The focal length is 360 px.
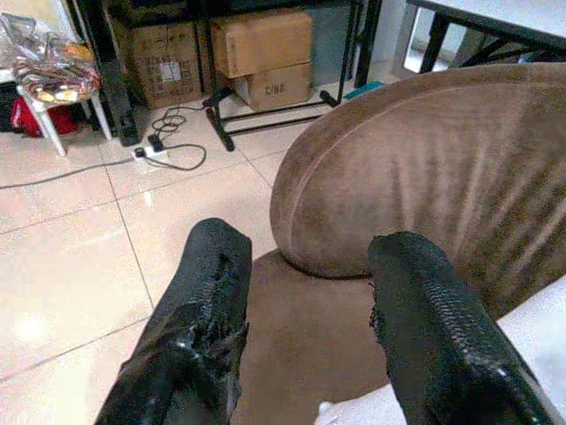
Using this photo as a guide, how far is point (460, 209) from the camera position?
0.517 meters

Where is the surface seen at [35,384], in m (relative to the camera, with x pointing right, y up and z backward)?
(-0.579, -0.409, -0.842)

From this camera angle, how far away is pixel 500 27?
65.5cm

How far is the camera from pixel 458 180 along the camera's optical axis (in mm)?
508

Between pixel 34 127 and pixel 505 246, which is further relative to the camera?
pixel 34 127

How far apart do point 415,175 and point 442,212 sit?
2.73 inches

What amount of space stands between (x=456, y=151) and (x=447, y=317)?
1.629 feet

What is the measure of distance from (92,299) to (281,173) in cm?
76.1

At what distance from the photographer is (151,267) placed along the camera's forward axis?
3.585 ft

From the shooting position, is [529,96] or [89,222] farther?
[89,222]

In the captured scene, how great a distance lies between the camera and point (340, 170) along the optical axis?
51.8 cm

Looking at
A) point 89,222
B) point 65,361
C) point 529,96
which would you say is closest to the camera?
point 529,96

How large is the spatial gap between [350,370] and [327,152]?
0.987 feet

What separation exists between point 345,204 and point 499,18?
0.484 meters

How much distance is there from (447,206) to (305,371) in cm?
30.5

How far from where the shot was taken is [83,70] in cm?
136.6

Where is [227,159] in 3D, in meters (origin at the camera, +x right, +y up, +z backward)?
(-0.233, 0.205, -1.504)

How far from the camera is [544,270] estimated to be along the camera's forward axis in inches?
18.61

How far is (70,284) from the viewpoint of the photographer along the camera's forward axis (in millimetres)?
1045

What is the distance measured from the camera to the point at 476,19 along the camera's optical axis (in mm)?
692

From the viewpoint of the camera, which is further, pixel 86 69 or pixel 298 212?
pixel 86 69

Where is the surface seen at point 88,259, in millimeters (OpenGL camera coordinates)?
(-605, -157, -1114)

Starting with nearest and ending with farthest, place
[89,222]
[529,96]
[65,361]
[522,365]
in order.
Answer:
[522,365], [529,96], [65,361], [89,222]
